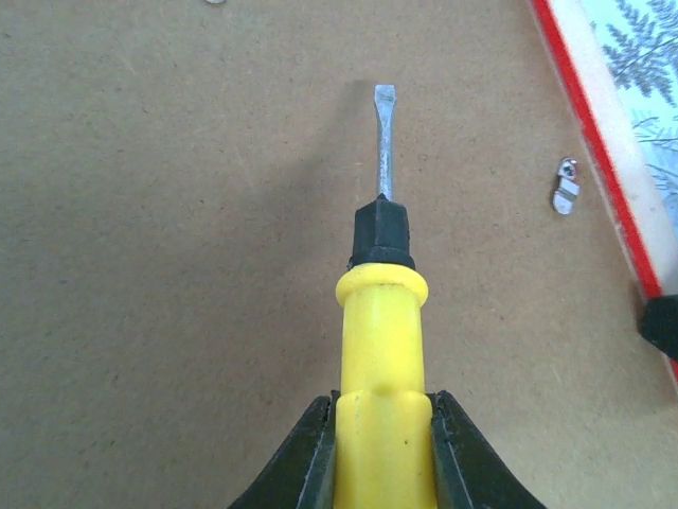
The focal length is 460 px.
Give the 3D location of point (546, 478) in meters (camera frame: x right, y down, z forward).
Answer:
(0.063, 0.068, 0.134)

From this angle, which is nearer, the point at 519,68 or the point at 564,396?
the point at 564,396

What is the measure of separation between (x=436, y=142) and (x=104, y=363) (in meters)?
0.114

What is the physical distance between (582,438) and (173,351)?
0.126 m

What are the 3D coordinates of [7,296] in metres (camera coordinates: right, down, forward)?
(-0.079, 0.010, 0.115)

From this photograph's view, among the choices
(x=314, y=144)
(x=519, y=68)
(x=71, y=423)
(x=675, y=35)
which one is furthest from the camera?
(x=675, y=35)

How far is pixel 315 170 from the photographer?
0.137 metres

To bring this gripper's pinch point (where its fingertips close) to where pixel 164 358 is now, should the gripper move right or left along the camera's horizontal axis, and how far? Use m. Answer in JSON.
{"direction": "left", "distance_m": 0.053}

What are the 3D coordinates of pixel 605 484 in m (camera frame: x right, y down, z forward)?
(0.084, 0.073, 0.138)

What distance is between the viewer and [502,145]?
15.4 centimetres

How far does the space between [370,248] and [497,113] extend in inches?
3.59

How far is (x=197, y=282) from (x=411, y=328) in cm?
6.3

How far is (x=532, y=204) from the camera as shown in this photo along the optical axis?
0.152 metres

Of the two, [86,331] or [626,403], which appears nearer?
[86,331]

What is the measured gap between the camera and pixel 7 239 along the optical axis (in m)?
0.117

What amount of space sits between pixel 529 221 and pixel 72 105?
0.459 ft

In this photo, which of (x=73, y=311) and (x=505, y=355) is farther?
(x=505, y=355)

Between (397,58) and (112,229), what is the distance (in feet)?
0.333

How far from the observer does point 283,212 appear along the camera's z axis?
13.3 centimetres

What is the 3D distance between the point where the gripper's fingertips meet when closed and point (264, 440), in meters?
0.041

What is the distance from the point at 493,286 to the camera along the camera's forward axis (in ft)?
0.468

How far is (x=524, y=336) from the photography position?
0.142 m

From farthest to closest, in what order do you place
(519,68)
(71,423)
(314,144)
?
(519,68), (314,144), (71,423)

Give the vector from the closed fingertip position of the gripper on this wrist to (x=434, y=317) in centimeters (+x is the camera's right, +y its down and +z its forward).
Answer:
(2.0, -1.5, 4.2)

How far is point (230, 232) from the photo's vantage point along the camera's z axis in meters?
0.129

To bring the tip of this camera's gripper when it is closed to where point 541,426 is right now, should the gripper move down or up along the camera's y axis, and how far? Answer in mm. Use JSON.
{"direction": "down", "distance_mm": 19}

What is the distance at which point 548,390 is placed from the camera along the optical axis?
140mm
